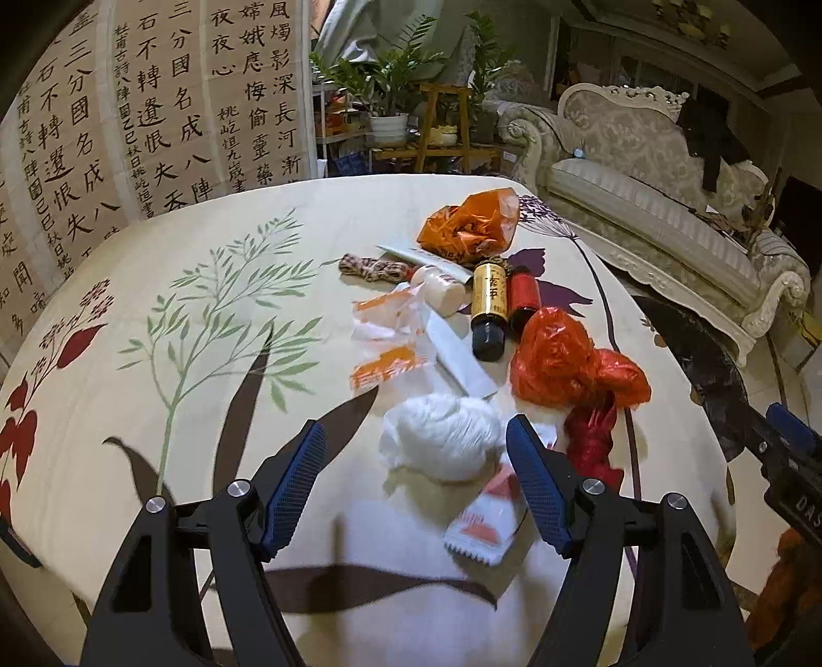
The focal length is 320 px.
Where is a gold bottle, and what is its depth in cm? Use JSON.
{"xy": [488, 303], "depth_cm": 18.8}
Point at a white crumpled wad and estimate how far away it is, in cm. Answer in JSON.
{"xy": [442, 436], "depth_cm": 12.2}
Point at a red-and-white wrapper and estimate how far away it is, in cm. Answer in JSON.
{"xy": [488, 518], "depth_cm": 11.0}
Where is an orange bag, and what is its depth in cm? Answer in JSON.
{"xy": [468, 226], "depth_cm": 23.5}
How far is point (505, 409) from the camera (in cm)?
16.4
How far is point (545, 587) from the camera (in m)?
0.10
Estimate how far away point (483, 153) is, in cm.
113.9
